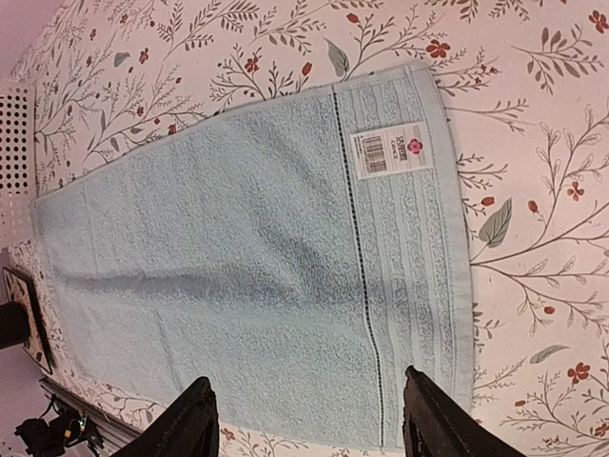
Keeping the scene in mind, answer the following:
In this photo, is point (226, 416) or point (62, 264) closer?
point (226, 416)

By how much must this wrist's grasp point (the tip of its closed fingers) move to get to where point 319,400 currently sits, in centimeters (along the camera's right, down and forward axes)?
(1.0, 9.4, 15.4)

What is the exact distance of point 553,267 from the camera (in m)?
0.166

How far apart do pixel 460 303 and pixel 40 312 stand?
70.5 cm

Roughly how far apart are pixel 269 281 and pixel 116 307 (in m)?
0.233

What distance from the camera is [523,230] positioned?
0.172 meters

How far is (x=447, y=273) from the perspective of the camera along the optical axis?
194mm

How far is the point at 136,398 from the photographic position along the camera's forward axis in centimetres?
36.6

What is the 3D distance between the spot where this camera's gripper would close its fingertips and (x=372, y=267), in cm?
12.9

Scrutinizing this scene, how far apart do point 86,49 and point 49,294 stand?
1.348 ft

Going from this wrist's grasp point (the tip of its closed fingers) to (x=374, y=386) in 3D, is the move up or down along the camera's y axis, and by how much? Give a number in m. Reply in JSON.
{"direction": "down", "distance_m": 0.071}

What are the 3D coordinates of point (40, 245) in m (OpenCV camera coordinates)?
(-0.459, 0.032, 0.430)

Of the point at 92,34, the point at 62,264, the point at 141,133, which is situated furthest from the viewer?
the point at 62,264

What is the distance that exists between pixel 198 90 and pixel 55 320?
497mm

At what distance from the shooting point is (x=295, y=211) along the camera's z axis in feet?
0.755

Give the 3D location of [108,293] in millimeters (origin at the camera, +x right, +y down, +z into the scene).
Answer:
(-245, 83, 344)

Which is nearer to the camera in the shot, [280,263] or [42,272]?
[280,263]

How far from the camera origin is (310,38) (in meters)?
0.209

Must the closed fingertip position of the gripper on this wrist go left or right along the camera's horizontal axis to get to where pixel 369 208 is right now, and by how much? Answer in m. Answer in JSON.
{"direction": "right", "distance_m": 0.040}

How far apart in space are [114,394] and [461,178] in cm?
53.1

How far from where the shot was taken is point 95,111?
12.48 inches

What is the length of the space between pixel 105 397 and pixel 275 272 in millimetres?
430

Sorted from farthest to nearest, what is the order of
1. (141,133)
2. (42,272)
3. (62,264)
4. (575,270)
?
(42,272) → (62,264) → (141,133) → (575,270)

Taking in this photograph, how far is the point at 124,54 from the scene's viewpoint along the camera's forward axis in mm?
288

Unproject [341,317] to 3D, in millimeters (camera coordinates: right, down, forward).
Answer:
(25, 65, 226)

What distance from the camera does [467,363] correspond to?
0.643 feet

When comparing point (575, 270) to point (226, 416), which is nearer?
point (575, 270)
